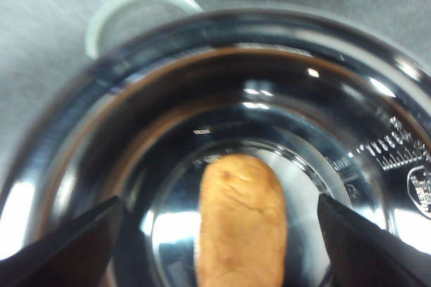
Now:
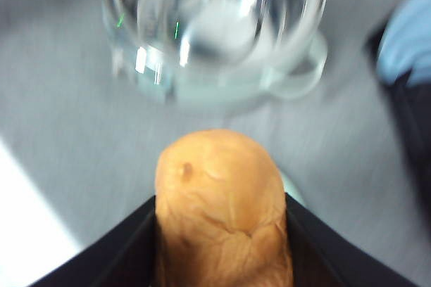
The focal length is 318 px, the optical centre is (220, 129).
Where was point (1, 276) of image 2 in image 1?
out of view
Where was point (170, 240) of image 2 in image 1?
moved
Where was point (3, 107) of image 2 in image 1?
out of view
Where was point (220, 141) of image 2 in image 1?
moved
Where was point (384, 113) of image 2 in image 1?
out of view
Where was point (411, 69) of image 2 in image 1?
out of view
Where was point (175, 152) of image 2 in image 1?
moved
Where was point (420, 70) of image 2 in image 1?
out of view
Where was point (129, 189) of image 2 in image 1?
out of view
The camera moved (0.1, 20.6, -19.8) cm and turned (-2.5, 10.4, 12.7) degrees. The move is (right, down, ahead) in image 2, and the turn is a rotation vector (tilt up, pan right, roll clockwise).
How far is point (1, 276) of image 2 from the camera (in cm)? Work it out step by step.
Same point in image 1: out of view, so can't triangulate
Depth ≈ 37.8 cm
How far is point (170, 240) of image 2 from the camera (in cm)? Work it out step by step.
Same point in image 1: it moved, so can't triangulate
Depth ≈ 10.0 cm
